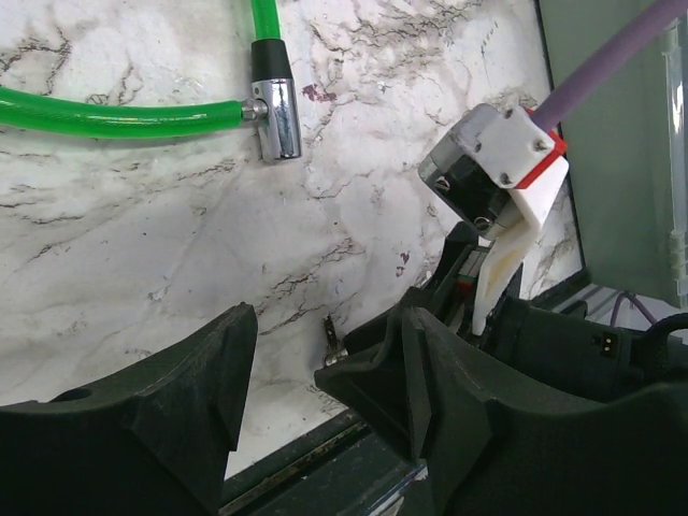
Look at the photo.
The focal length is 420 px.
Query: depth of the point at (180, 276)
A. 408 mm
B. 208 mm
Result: B
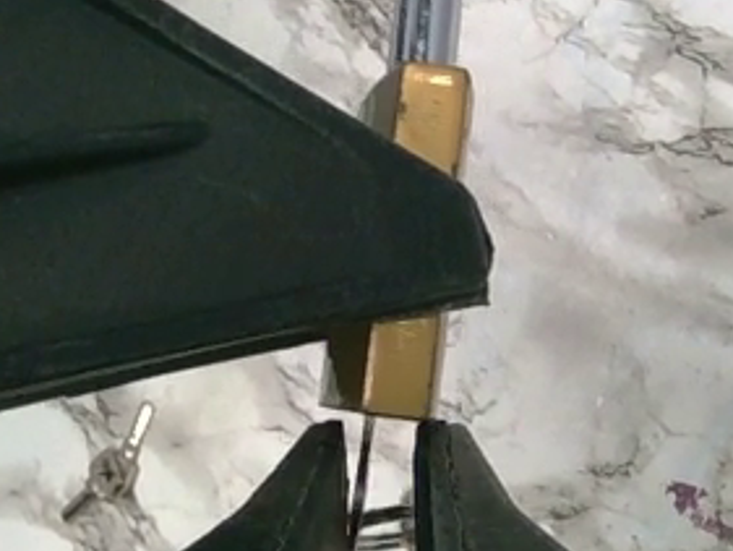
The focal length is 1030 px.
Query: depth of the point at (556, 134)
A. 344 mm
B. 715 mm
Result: A
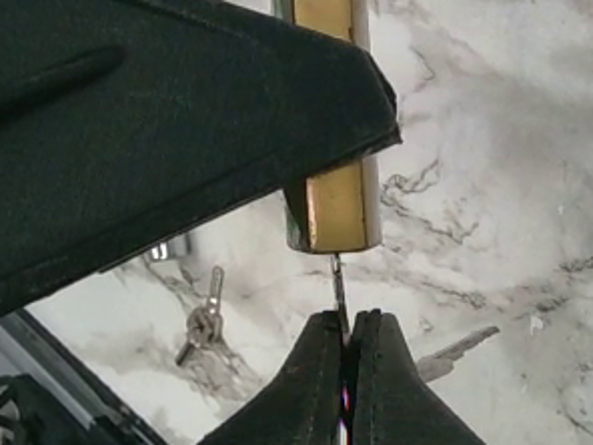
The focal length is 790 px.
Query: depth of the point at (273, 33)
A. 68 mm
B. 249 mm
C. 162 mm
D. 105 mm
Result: D
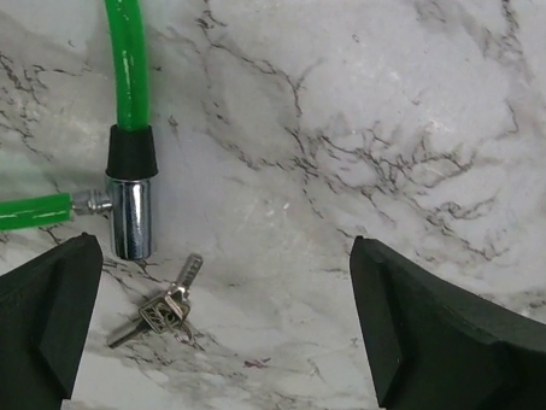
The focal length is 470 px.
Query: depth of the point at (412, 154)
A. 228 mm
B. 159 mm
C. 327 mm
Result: A
